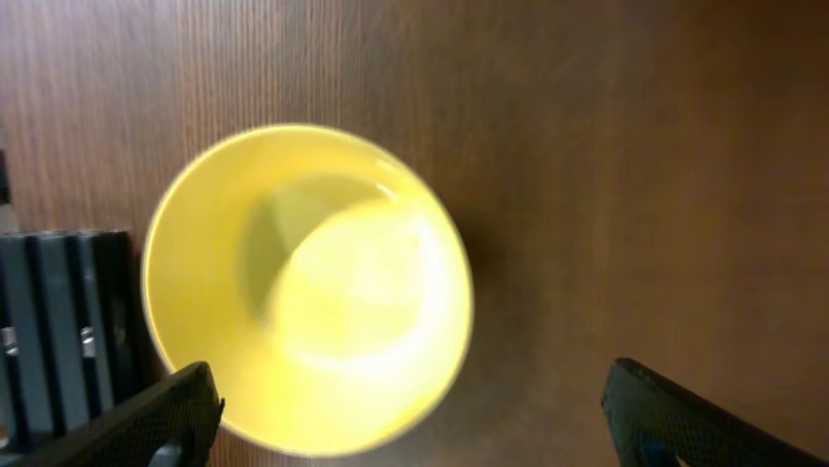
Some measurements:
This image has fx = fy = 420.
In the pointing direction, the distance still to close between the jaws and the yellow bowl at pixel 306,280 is 98 millimetres.
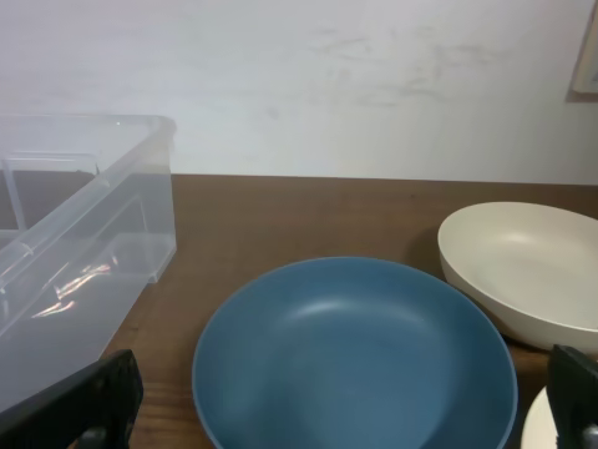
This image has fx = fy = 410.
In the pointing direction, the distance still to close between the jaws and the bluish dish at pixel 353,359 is 170 millimetres.
